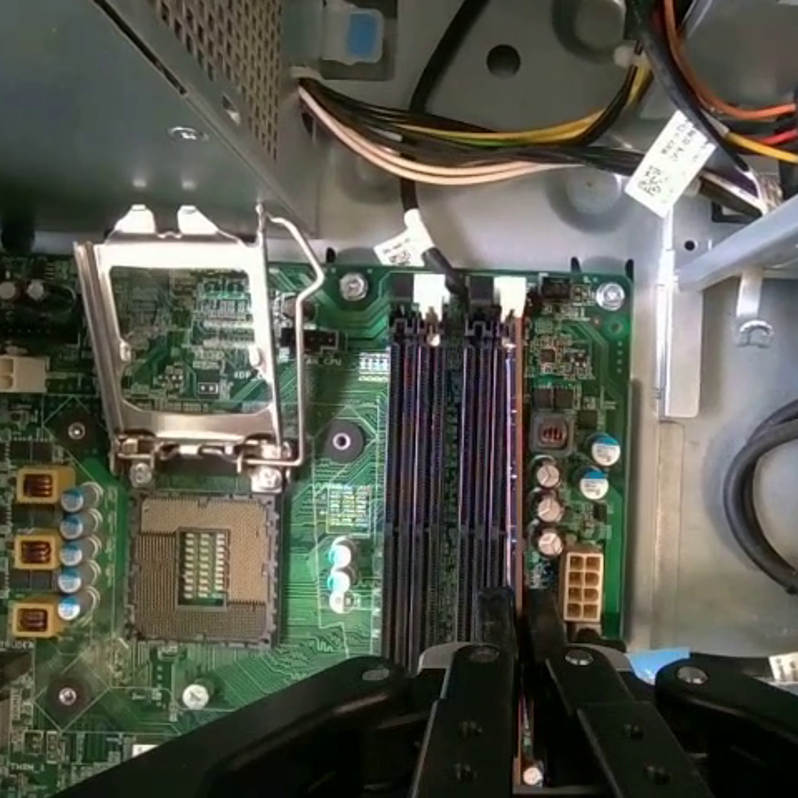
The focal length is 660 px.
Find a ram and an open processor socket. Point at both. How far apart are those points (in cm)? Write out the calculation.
Ram: pixel (517, 497), depth: about 17.6 cm
Open processor socket: pixel (195, 566), depth: about 18.4 cm
Difference in the image plane: about 9.2 cm
Depth difference = 18.4 - 17.6 = 0.8 cm
Distance = sqrt(difference in the image plane^2 + depth difference^2) = sqrt(9.2^2 + 0.8^2) = 9.2 cm
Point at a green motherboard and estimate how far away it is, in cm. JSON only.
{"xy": [338, 384], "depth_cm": 18.5}
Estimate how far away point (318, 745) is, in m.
0.092
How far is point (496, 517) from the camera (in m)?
0.178
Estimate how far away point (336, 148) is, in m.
0.194
